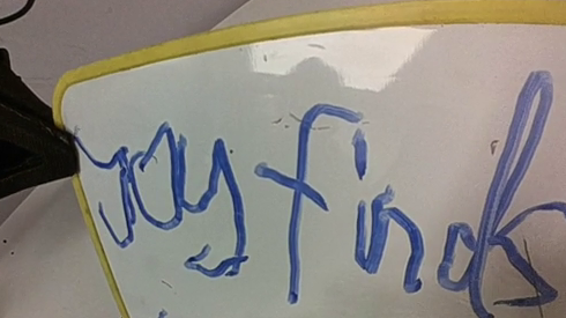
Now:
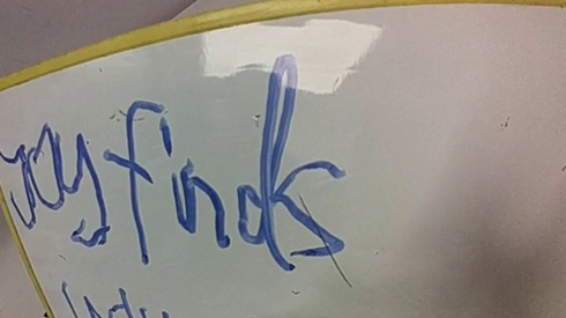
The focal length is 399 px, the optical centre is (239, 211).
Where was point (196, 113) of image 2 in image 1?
[411, 129]
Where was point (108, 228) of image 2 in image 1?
[244, 258]
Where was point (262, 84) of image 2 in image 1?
[508, 104]
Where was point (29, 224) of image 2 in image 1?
[122, 243]
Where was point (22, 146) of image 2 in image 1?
[124, 148]
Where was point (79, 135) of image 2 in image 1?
[218, 142]
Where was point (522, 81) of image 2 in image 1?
out of view
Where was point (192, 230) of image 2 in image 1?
[372, 270]
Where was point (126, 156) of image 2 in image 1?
[292, 174]
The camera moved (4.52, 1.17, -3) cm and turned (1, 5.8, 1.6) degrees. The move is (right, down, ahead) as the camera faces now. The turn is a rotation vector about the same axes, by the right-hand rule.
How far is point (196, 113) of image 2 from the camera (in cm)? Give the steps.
Match in image 1: (411, 129)
Lens distortion: too large to triangulate
Depth ≈ 12.3 cm
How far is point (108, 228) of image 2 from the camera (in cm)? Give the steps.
Match in image 1: (244, 258)
Lens distortion: small
Without the rotation = (244, 258) rotated by (-1, -5.8, -1.6) degrees = (205, 266)
Shift in x = 205 − 108 = 97 px
Pixels from centre = 205 − 239 = -34 px
Depth = (focal length × move right − pixels from centre × move ahead) ÷ shift = (399 × 4.52 − (-34) × (-3)) ÷ 97 = (1803.48 − 102) ÷ 97 = 1701.48 ÷ 97 = 17.5 cm
